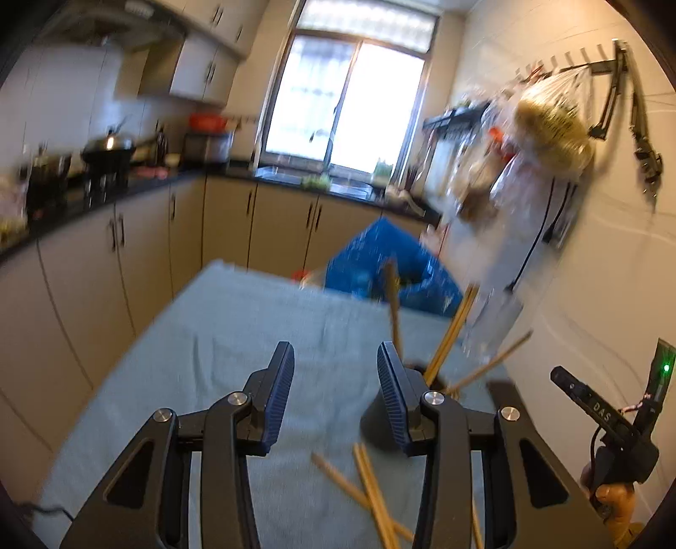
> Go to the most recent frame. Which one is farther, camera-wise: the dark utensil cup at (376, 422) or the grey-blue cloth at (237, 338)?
the grey-blue cloth
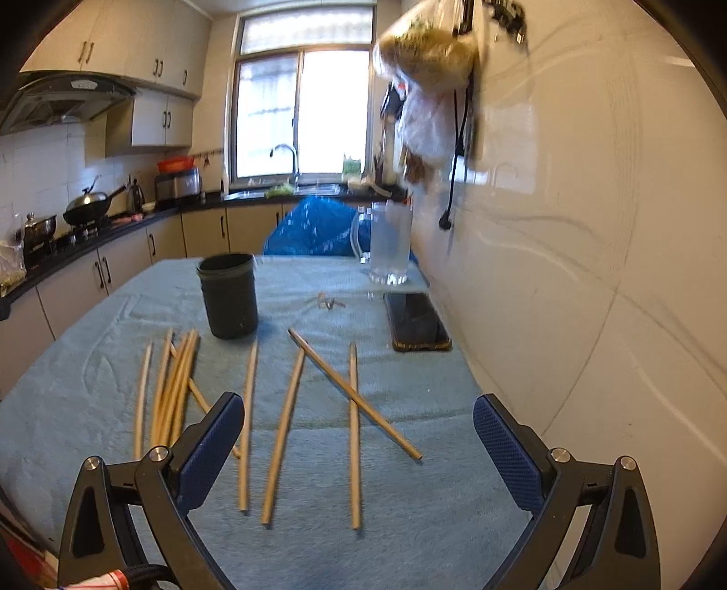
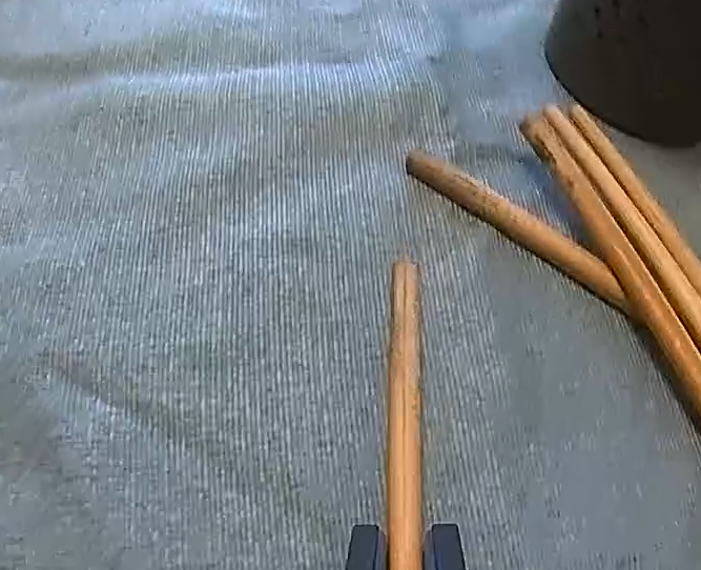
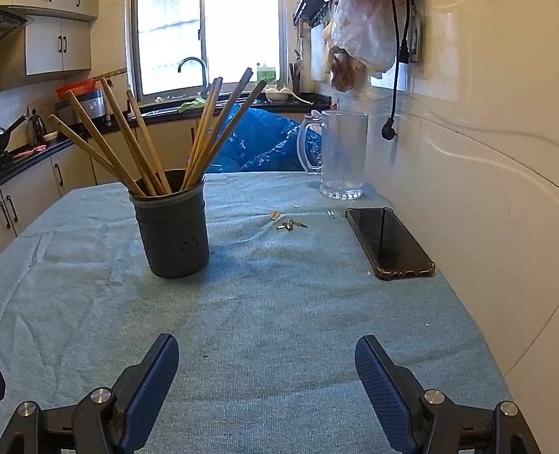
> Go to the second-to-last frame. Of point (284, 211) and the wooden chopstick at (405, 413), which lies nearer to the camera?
the wooden chopstick at (405, 413)
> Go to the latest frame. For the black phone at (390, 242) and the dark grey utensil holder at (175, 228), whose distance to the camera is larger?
the black phone
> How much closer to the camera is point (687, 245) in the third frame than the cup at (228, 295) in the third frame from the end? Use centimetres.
16.2 centimetres
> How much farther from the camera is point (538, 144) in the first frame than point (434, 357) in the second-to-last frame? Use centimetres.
25.5 centimetres
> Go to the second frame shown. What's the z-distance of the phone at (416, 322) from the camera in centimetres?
39.6 centimetres
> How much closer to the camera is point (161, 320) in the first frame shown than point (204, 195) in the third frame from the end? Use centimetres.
145.7 centimetres
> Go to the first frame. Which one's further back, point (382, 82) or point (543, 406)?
point (382, 82)
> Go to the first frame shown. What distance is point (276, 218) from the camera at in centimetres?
146.2 centimetres
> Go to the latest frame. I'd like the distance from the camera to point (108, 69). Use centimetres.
162.6 centimetres
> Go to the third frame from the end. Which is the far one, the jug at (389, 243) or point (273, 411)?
the jug at (389, 243)
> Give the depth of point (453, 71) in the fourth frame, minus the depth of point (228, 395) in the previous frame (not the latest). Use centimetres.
23.9 centimetres
